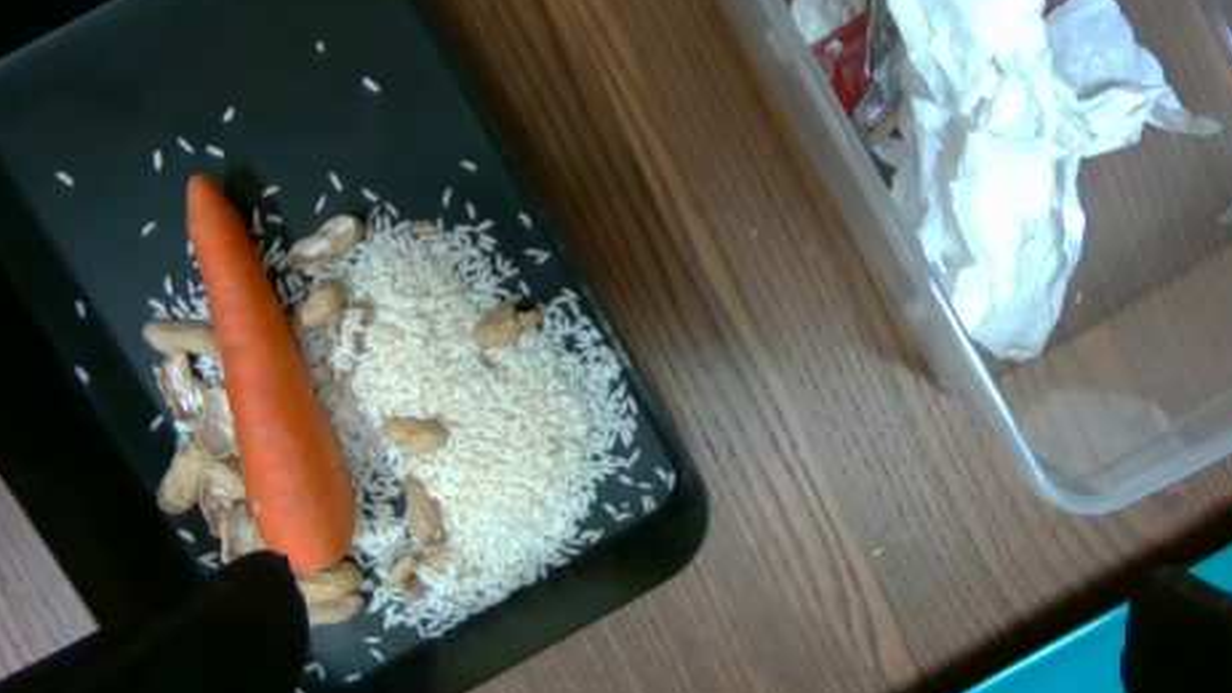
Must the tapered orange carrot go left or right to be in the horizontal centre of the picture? right
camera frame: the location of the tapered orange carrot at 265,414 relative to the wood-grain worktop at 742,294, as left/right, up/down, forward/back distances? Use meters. 0.156 m left / 0.039 m down / 0.035 m back
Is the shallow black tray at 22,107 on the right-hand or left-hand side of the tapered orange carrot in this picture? left
